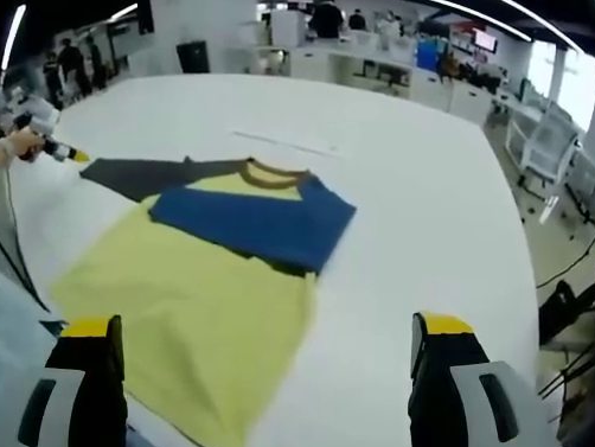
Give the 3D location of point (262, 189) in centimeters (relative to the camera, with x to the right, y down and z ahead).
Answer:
(-6.1, -6.0, 43.2)

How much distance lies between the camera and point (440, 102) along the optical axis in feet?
5.720

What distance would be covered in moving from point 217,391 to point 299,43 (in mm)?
2714

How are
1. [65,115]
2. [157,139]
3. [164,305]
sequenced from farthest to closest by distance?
1. [65,115]
2. [157,139]
3. [164,305]

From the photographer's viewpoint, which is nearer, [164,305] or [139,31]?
[164,305]

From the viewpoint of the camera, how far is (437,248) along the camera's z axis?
13.77 inches

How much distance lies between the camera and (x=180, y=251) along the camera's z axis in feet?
1.078

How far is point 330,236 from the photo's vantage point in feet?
1.159

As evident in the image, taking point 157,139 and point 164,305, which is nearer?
point 164,305

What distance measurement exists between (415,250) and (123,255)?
43.8 cm

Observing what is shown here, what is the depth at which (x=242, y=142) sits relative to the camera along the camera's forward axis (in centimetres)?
55.5

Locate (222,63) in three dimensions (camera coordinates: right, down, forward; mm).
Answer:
(-856, -1924, 2478)

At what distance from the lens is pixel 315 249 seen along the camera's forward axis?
1.087 ft

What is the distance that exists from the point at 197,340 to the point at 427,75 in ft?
7.608

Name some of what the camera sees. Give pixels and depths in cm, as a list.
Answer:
- garment [193, 302]: 27.4 cm

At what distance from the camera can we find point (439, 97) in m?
1.720

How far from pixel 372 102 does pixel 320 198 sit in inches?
23.81

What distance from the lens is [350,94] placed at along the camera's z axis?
34.14 inches
